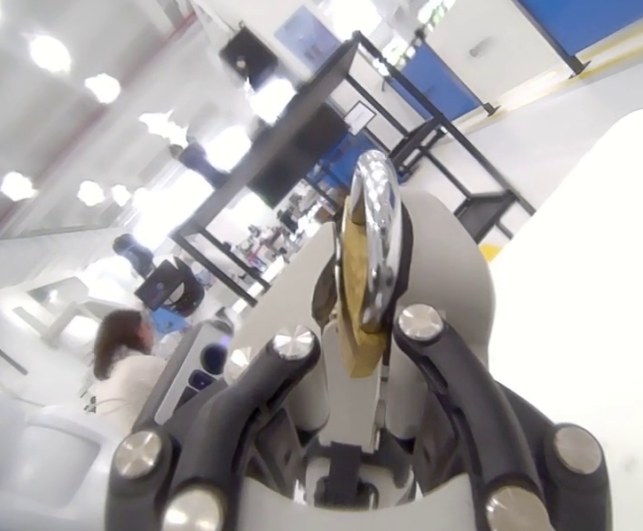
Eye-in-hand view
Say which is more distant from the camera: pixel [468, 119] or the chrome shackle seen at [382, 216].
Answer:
pixel [468, 119]
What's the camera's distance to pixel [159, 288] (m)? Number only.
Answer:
2.259
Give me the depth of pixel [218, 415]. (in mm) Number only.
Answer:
76
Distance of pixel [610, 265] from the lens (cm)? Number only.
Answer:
39.4
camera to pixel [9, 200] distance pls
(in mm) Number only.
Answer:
4061
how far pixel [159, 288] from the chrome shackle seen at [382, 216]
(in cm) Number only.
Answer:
232.0
